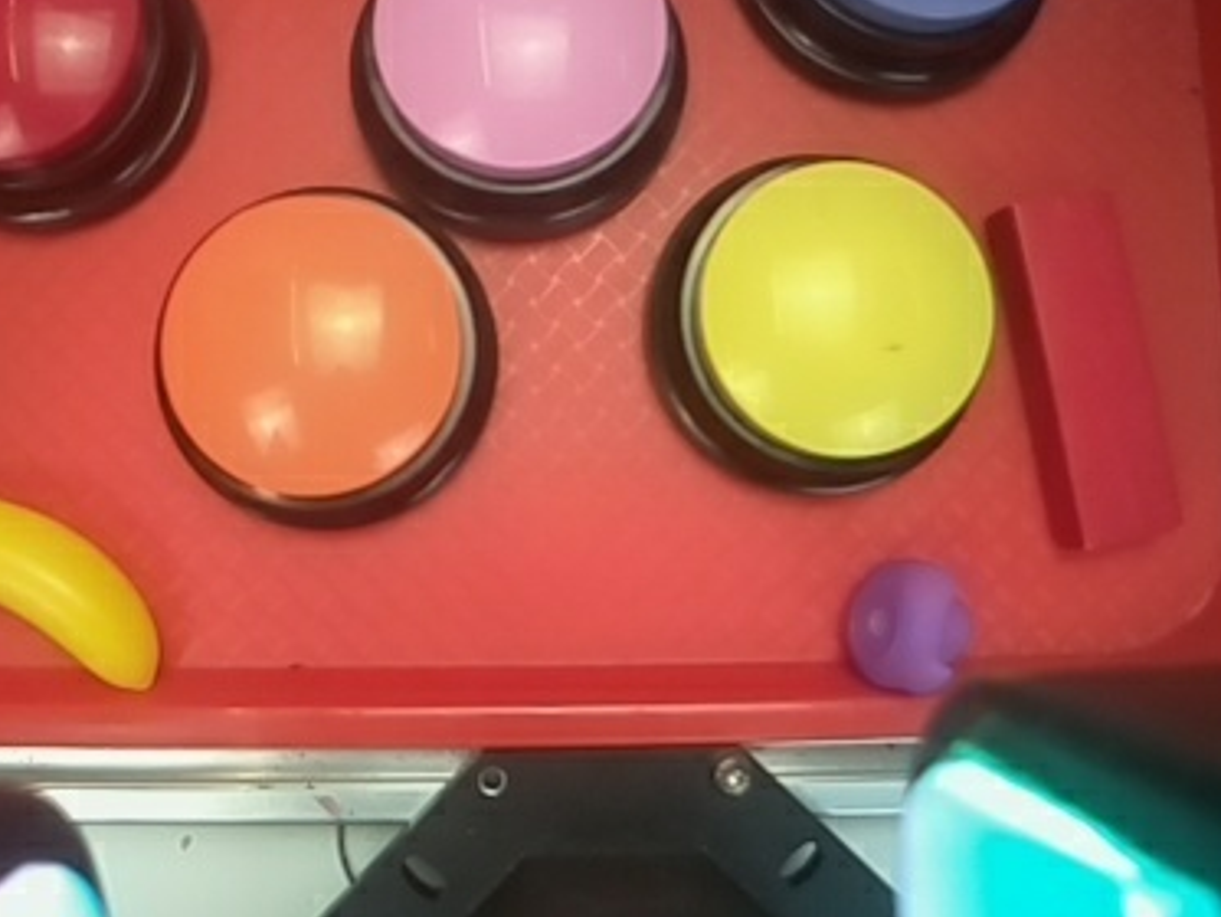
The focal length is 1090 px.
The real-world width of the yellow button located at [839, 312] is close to 0.073 m.
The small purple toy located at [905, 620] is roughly 0.030 m across.
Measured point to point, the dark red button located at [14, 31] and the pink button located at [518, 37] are 0.122 m apart.
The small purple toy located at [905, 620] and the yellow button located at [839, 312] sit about 0.075 m from each other.
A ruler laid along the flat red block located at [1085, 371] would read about 0.091 m.
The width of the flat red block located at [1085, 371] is 0.034 m.
